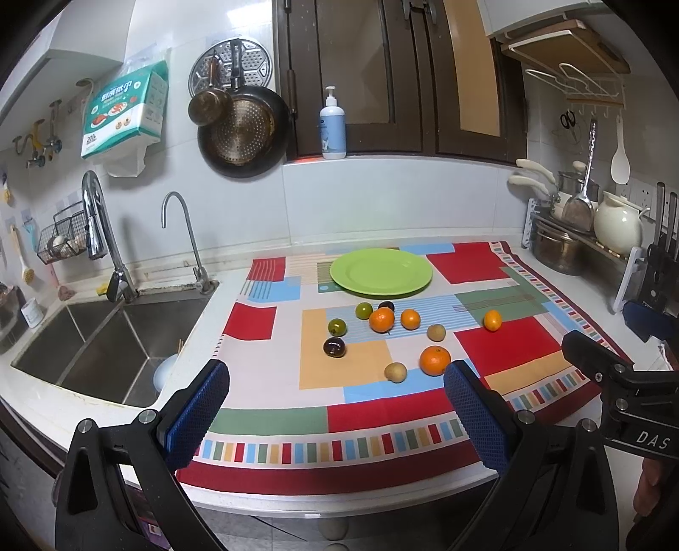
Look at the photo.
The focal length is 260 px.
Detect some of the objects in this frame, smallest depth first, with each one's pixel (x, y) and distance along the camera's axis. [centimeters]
1. patchwork tablecloth: [318, 401], 29.2 cm
2. dark purple fruit: [333, 346], 34.8 cm
3. green fruit: [337, 327], 38.6 cm
4. green fruit: [363, 311], 42.1 cm
5. black frying pan: [247, 141], 47.6 cm
6. green plate: [380, 272], 56.2 cm

